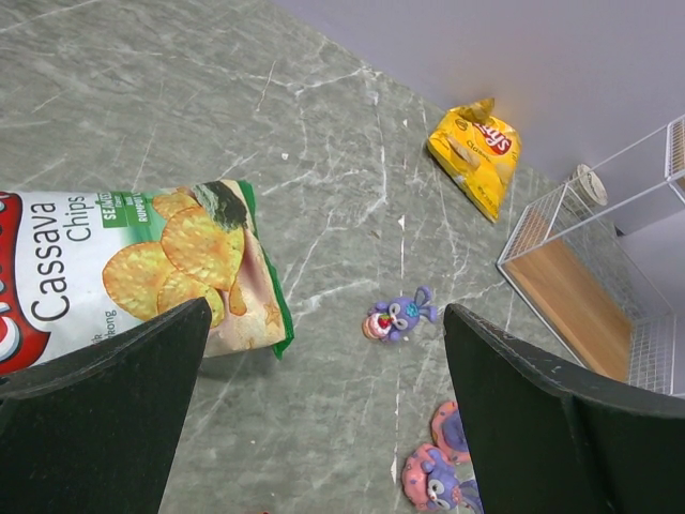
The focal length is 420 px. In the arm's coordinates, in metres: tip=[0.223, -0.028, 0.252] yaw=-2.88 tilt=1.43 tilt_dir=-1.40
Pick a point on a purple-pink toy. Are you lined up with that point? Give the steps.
Purple-pink toy: at (393, 318)
Going straight down, the gripper lands at: (172, 411)
Error right in the picture ≈ 0.193 m
Error up in the picture ≈ 0.107 m
Picture right, in the arm's axes = (cos(yaw), sin(yaw)) = (cos(-2.88), sin(-2.88)) = (-0.966, -0.259)
Picture up, in the arm's axes = (-sin(yaw), cos(yaw)) = (0.259, -0.966)
Move = error right × picture right + error up × picture up = 0.193 × (-0.966, -0.259) + 0.107 × (0.259, -0.966) = (-0.159, -0.153) m
New position = tip + move = (0.223, -0.028) + (-0.159, -0.153) = (0.064, -0.181) m
Distance to move = √((-0.159)² + (-0.153)²) = 0.221 m
Lined up (within 0.02 m)? 0.221 ≥ 0.02, so no
